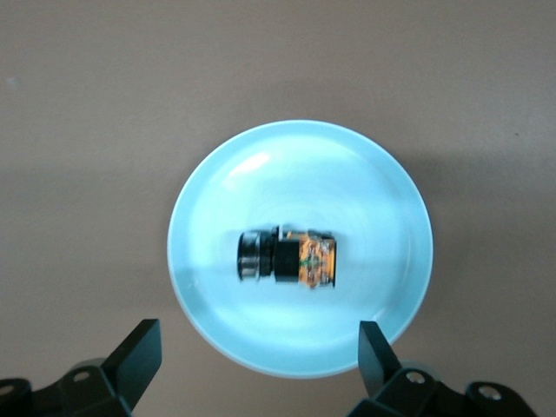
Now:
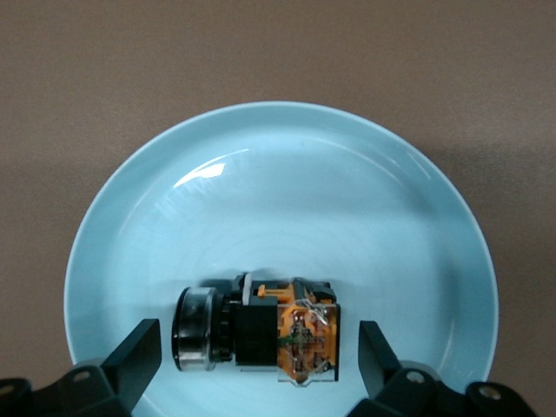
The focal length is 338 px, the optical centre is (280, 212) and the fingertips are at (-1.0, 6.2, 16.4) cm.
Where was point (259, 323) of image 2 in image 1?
[288, 252]
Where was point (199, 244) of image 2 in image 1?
[249, 206]
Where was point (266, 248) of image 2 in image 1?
[291, 209]
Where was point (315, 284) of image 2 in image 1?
[322, 232]
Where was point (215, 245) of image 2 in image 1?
[260, 207]
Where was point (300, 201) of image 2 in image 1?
[313, 181]
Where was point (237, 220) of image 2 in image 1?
[274, 192]
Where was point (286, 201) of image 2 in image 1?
[305, 181]
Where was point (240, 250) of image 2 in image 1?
[275, 210]
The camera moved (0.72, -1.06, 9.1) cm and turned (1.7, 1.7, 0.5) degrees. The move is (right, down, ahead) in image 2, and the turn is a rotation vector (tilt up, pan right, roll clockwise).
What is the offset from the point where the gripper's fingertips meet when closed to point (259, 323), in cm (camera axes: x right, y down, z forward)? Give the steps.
Same point in image 1: (288, 252)
Lens distortion: small
Without the rotation = (288, 252) rotated by (-1.7, -1.7, -0.5) degrees = (278, 262)
Disparity in y = 262 - 323 = -61 px
Pixels from centre = 262 - 212 = 50 px
Depth = (focal length * move down - pixels from centre * move ahead) / disparity = (338 * (-1.06) - 50 * 9.1) / (-61) = (-358.28 - 455) / (-61) = -813.28 / (-61) = 13.3 cm
Right of the camera = (x - centre x) * depth / focal length = (259 - 280) * 13.3 / 338 = -0.8 cm
Down from the camera = (y - centre y) * depth / focal length = (323 - 212) * 13.3 / 338 = 4.4 cm
Offset = (right, down, depth) - fingertips = (-0.8, 4.4, 13.3) - (-1.0, 6.2, 16.4) = (0.2, -1.8, -3.1) cm
Between the fingers? no
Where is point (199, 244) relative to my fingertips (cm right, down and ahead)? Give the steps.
Same point in image 1: (249, 206)
Lens distortion: small
Without the rotation = (249, 206) rotated by (-1.7, -1.7, -0.5) degrees = (239, 216)
Disparity in x = 239 - 199 = 40 px
Pixels from centre = 239 - 280 = -41 px
Depth = (focal length * move right - pixels from centre * move ahead) / disparity = (338 * 0.72 - (-41) * 9.1) / 40 = (243.36 - (-373.1)) / 40 = 616.46 / 40 = 15.4 cm
Right of the camera = (x - centre x) * depth / focal length = (199 - 280) * 15.4 / 338 = -3.7 cm
Down from the camera = (y - centre y) * depth / focal length = (244 - 212) * 15.4 / 338 = 1.5 cm
Offset = (right, down, depth) - fingertips = (-3.7, 1.5, 15.4) - (-1.0, 6.2, 16.4) = (-2.7, -4.7, -1.0) cm
Between the fingers? no
